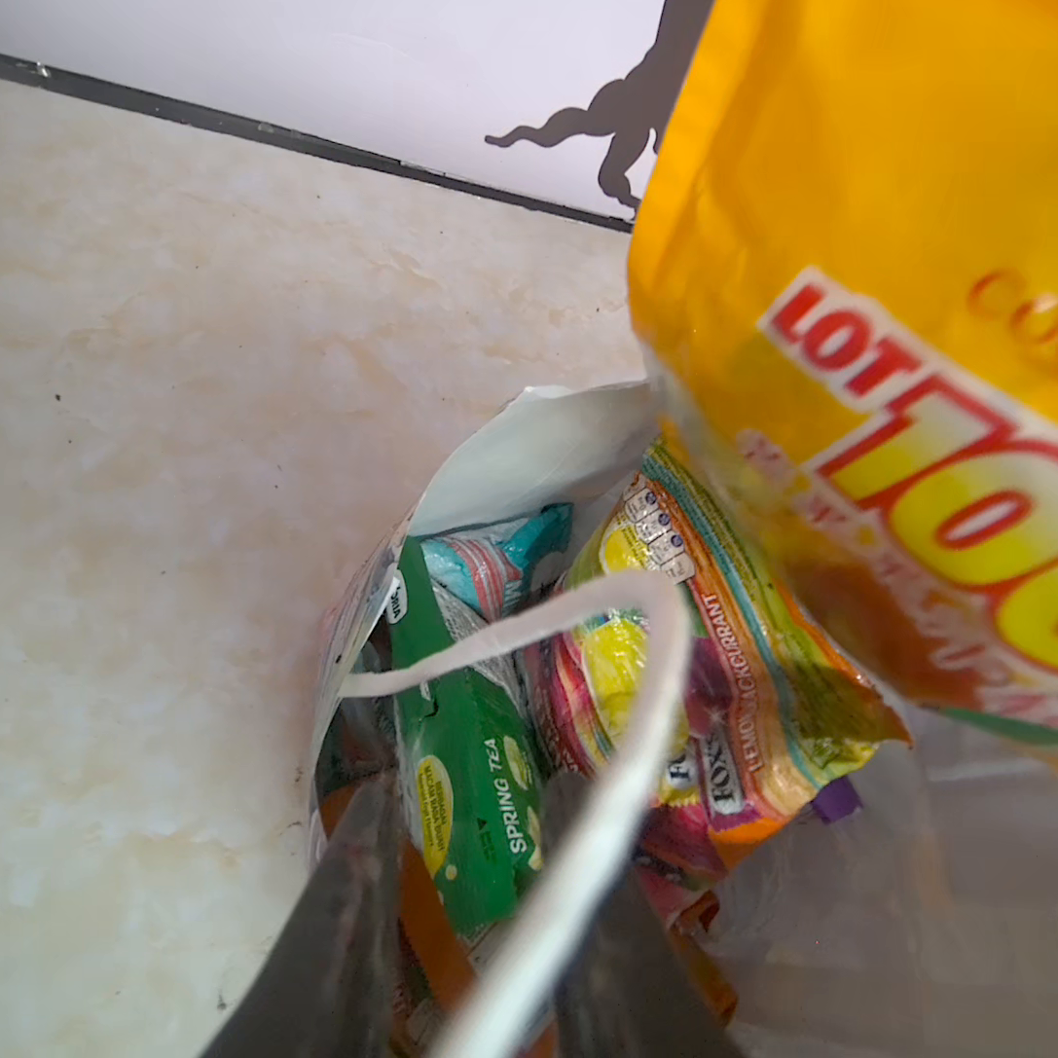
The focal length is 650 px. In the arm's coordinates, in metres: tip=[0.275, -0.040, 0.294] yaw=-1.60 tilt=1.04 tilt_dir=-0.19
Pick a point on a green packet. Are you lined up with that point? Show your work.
Green packet: pixel (472, 771)
Going straight down, the gripper lands at: (304, 869)
Offset right in the picture ≈ 0.034 m
Offset up in the picture ≈ 0.021 m
Picture right, in the arm's axes = (cos(yaw), sin(yaw)) = (cos(-1.60), sin(-1.60)) = (-0.029, -1.000)
Picture up, in the arm's axes = (-sin(yaw), cos(yaw)) = (1.000, -0.029)
Move = offset right × picture right + offset up × picture up = 0.034 × (-0.029, -1.000) + 0.021 × (1.000, -0.029) = (0.020, -0.035) m
Target = tip + move = (0.275, -0.040) + (0.020, -0.035) = (0.295, -0.075) m
Distance to move = √(0.020² + (-0.035)²) = 0.040 m
Lined up (within 0.02 m)? 0.040 ≥ 0.02, so no
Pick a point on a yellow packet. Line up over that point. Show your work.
Yellow packet: pixel (1037, 347)
Going straight down, the gripper lands at: (304, 869)
Offset right in the picture ≈ 0.050 m
Offset up in the picture ≈ 0.041 m
Picture right, in the arm's axes = (cos(yaw), sin(yaw)) = (cos(-1.60), sin(-1.60)) = (-0.029, -1.000)
Picture up, in the arm's axes = (-sin(yaw), cos(yaw)) = (1.000, -0.029)
Move = offset right × picture right + offset up × picture up = 0.050 × (-0.029, -1.000) + 0.041 × (1.000, -0.029) = (0.040, -0.051) m
Target = tip + move = (0.275, -0.040) + (0.040, -0.051) = (0.315, -0.091) m
Distance to move = √(0.040² + (-0.051)²) = 0.065 m
Already lined up (within 0.02 m)? 0.065 ≥ 0.02, so no
